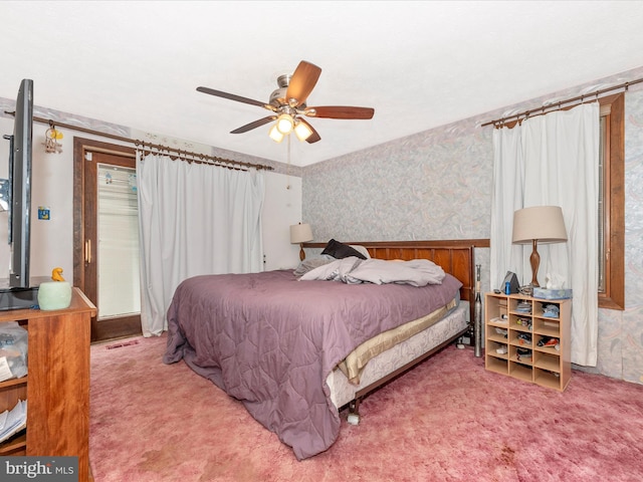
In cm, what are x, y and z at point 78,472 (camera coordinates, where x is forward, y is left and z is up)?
(127, 99, -94)

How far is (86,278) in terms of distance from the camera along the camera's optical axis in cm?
345

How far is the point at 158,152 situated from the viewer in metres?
3.89

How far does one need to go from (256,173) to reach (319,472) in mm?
4003

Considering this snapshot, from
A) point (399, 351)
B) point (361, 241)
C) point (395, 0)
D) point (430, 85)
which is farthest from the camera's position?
point (361, 241)

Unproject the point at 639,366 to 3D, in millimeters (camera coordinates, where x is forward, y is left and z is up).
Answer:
(2459, -2498, -983)

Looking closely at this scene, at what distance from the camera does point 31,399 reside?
1186 mm

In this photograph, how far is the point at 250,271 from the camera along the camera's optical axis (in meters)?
4.65

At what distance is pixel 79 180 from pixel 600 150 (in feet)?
16.5

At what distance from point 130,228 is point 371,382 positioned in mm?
3384

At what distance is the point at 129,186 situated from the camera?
382 cm

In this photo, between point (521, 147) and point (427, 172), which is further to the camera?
point (427, 172)

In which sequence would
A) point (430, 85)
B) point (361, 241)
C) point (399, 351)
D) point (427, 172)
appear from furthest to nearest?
point (361, 241) > point (427, 172) > point (430, 85) > point (399, 351)

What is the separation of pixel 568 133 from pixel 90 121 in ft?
15.6

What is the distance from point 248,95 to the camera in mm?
2877

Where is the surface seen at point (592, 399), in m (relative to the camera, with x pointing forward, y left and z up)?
(2.22, -1.92, -1.12)

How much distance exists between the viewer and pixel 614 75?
257cm

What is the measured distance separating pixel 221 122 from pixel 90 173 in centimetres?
155

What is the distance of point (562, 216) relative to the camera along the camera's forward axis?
8.36ft

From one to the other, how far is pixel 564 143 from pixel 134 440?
3868 millimetres

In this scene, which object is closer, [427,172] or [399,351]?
[399,351]

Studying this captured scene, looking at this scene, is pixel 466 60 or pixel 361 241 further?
pixel 361 241

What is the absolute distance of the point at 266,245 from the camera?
5.05 metres
